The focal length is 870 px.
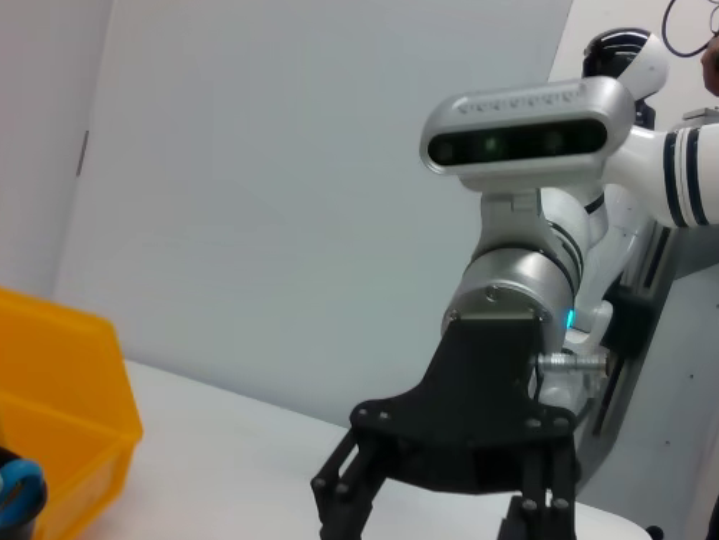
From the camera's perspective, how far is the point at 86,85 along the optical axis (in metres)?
0.807

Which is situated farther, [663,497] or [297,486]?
[663,497]

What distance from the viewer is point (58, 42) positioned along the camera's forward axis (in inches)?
28.78

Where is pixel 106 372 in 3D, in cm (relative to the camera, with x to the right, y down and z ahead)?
(-14.5, 5.9, 49.5)

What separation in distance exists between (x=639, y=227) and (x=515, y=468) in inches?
61.81

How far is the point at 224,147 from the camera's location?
82.0 centimetres

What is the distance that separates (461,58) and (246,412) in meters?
0.370

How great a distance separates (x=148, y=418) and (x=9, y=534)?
421 millimetres

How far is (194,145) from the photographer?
2.699ft

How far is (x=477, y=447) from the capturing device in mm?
373

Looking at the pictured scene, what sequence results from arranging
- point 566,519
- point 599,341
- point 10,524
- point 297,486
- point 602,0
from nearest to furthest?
point 10,524 < point 566,519 < point 297,486 < point 599,341 < point 602,0

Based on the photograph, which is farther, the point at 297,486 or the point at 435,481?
the point at 297,486

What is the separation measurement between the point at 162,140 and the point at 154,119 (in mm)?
20

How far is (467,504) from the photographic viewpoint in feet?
2.331

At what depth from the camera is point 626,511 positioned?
2003 millimetres

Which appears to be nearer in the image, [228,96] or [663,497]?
[228,96]

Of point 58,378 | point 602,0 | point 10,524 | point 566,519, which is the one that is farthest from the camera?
point 602,0

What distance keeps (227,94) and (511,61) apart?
257 mm

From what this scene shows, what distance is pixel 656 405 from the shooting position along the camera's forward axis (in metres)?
1.960

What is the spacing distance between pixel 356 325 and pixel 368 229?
9.2 cm

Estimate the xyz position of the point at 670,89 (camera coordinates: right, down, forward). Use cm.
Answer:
(75.5, -43.7, 220.4)

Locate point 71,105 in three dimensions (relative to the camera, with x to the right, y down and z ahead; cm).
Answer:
(-26.1, -14.9, 79.0)

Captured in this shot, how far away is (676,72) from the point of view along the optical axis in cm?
219.7
